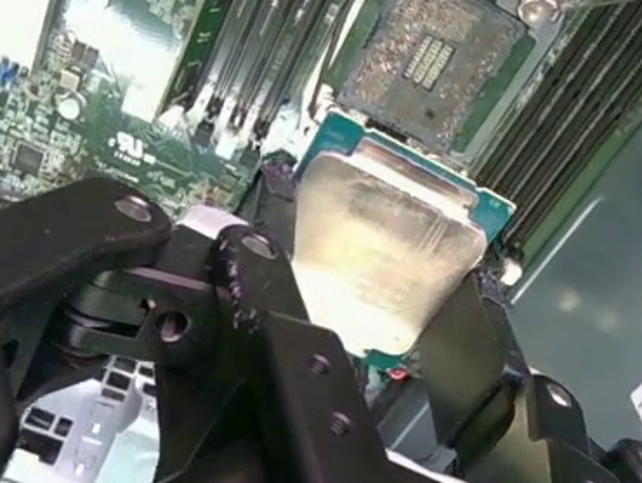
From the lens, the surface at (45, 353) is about 3.7 in away.
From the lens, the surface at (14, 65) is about 10.8 in away.
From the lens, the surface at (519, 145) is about 11.4 in away.
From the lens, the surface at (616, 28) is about 10.3 in away.
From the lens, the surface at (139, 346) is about 4.0 in away.
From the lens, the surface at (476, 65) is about 10.6 in away.
